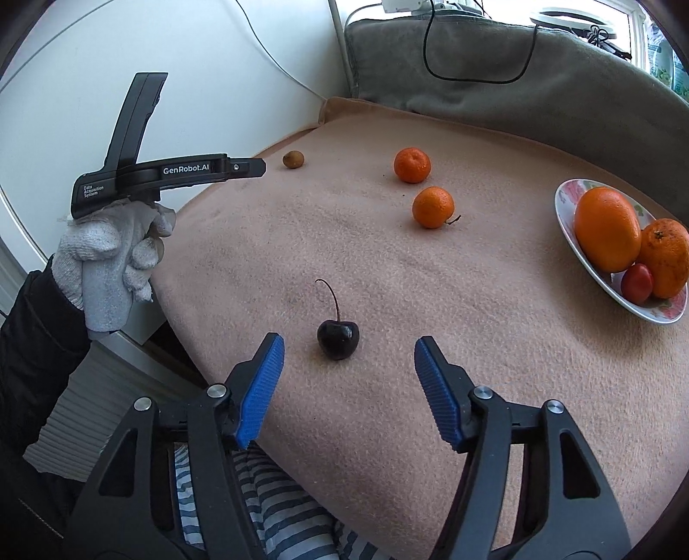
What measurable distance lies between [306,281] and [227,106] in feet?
1.07

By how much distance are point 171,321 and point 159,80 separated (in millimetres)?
215

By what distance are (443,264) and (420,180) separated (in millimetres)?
125

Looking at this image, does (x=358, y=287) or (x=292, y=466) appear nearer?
(x=292, y=466)

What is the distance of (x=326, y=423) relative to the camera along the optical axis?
0.13 m

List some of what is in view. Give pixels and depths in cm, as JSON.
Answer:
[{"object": "tangerines", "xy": [411, 165], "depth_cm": 26.1}, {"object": "dark cherry", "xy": [338, 339], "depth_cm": 15.0}, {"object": "brown fruit", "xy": [293, 160], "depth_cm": 34.4}, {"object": "plate", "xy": [572, 241], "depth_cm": 14.7}]

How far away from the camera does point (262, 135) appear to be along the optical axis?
0.40 metres

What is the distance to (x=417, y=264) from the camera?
7.70 inches

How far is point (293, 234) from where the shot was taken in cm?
24.9

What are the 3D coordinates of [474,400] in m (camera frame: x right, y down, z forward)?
(0.040, 0.040, 0.069)

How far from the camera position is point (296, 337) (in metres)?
0.17

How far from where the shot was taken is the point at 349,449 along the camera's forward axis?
0.390 feet

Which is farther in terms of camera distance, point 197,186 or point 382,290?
point 197,186

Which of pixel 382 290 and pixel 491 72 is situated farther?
pixel 491 72

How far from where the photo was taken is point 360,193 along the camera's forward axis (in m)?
0.28

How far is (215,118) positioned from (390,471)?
1.494ft

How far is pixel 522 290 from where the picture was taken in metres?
0.16

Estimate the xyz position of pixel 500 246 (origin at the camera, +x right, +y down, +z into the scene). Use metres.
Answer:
(0.128, -0.021, 0.193)
